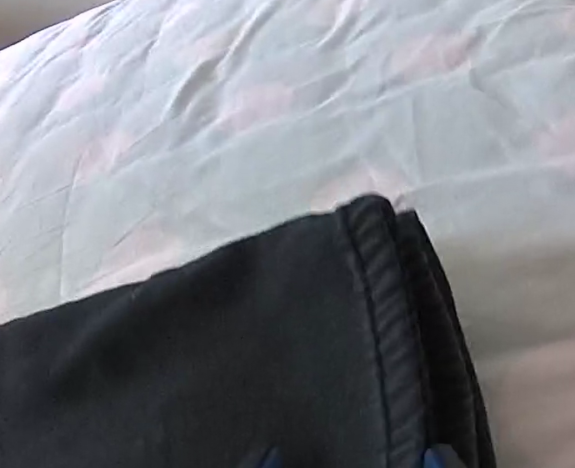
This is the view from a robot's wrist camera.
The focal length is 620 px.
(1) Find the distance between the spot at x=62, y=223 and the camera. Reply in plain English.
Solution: Its depth is about 500 millimeters.
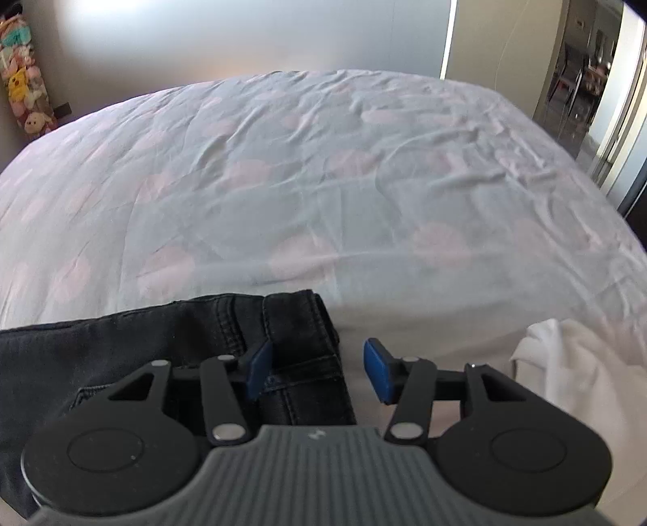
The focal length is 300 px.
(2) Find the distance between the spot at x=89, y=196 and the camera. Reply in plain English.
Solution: Its depth is about 404 millimeters.
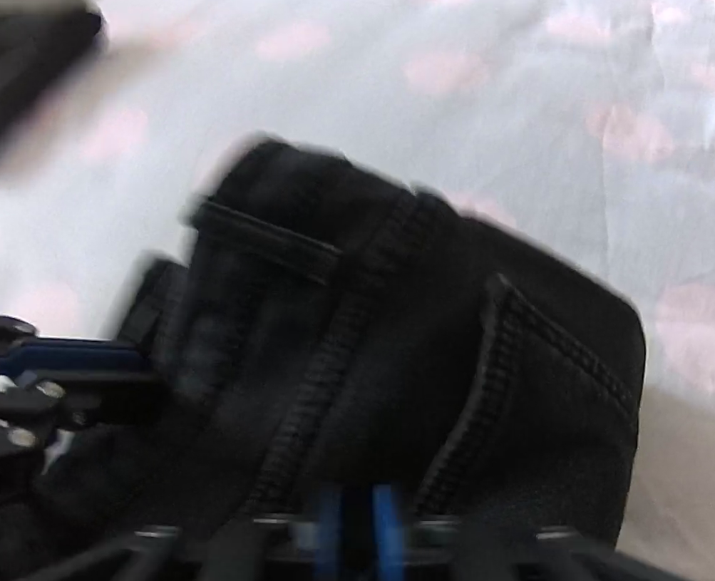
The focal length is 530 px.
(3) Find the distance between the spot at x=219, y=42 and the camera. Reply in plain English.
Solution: Its depth is about 517 millimeters.
